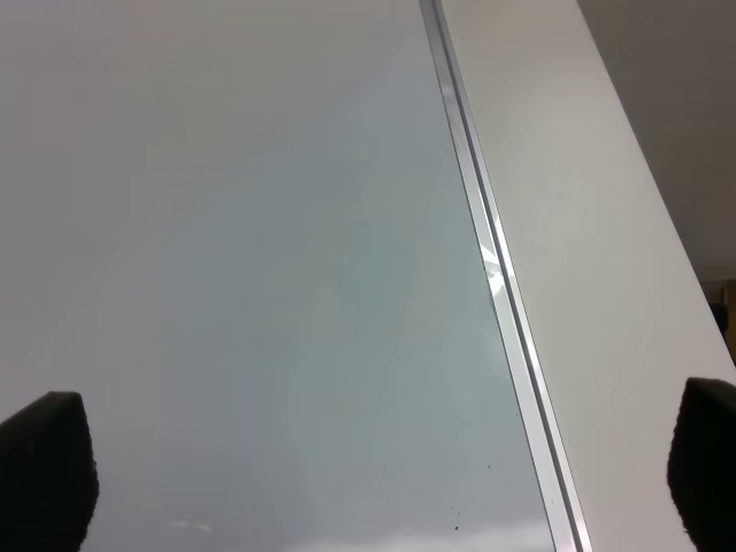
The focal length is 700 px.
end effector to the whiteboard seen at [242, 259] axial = 317mm.
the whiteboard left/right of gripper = Left.
